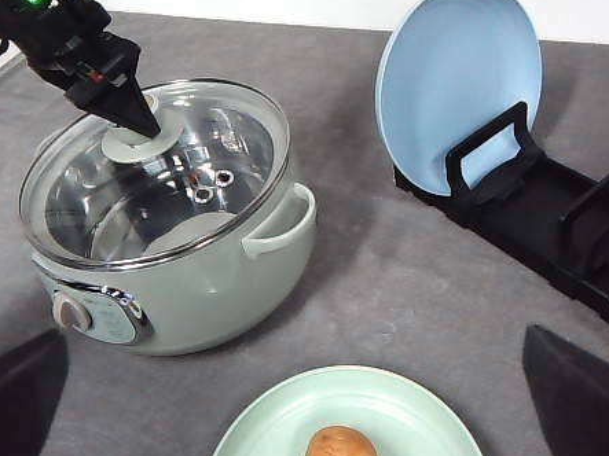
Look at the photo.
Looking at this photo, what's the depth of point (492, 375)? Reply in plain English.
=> In this image, the depth of point (492, 375) is roughly 500 mm.
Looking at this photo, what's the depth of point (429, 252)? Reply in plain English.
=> In this image, the depth of point (429, 252) is roughly 594 mm.
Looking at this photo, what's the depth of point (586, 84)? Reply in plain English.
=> In this image, the depth of point (586, 84) is roughly 717 mm.
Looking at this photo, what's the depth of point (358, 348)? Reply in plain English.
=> In this image, the depth of point (358, 348) is roughly 536 mm.
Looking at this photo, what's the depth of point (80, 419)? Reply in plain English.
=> In this image, the depth of point (80, 419) is roughly 537 mm.
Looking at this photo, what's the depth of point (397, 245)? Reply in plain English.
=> In this image, the depth of point (397, 245) is roughly 607 mm.
